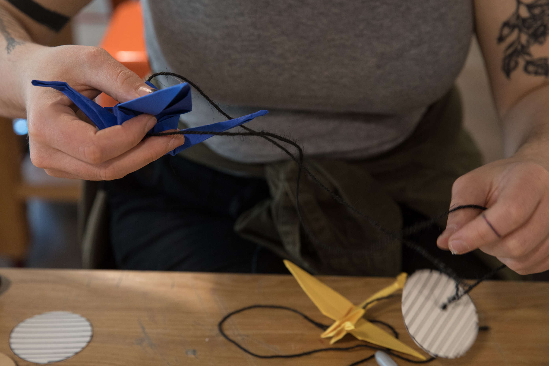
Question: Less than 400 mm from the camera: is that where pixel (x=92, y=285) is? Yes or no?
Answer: no

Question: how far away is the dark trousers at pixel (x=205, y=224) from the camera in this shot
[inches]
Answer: approximately 27.5 in

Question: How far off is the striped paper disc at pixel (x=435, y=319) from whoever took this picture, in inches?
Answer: approximately 18.9 in

